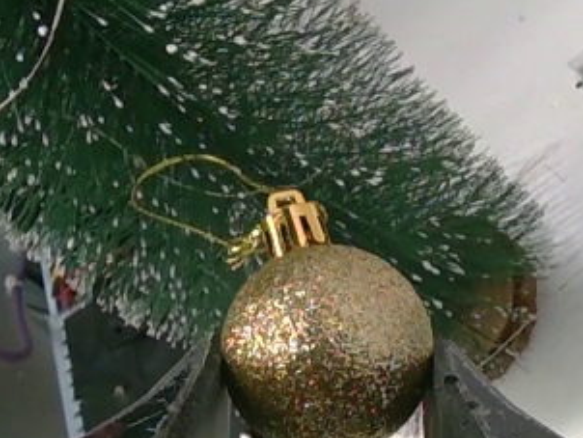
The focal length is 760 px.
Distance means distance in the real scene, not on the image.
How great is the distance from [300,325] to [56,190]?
0.214 feet

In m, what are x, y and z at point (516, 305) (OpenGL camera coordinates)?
(0.107, -0.041, -0.351)

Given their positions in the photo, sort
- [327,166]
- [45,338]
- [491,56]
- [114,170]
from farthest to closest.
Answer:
[45,338] → [491,56] → [327,166] → [114,170]

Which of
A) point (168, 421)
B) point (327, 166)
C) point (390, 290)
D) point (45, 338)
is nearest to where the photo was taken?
point (168, 421)

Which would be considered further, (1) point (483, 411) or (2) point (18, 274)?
(2) point (18, 274)

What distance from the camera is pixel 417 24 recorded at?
468 mm

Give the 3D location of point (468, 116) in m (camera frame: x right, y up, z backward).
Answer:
(0.100, 0.058, -0.425)

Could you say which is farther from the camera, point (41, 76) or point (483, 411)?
point (41, 76)

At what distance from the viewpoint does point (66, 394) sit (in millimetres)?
515

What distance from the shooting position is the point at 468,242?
9.24 inches

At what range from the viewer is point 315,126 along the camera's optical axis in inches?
6.86

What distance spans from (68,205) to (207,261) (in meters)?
0.033

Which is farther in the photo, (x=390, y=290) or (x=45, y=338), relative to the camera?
(x=45, y=338)

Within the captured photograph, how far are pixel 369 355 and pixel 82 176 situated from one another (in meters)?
0.072

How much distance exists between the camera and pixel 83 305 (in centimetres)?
53.2

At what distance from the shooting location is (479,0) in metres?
0.449

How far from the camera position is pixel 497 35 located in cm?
43.4

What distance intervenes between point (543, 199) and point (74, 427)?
0.331 meters

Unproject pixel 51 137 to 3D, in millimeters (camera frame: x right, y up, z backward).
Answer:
(-46, 16, -151)

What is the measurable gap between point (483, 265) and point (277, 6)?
4.60 inches

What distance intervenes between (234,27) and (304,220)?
45mm

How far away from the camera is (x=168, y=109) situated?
15.3 cm

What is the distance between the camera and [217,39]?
0.511ft
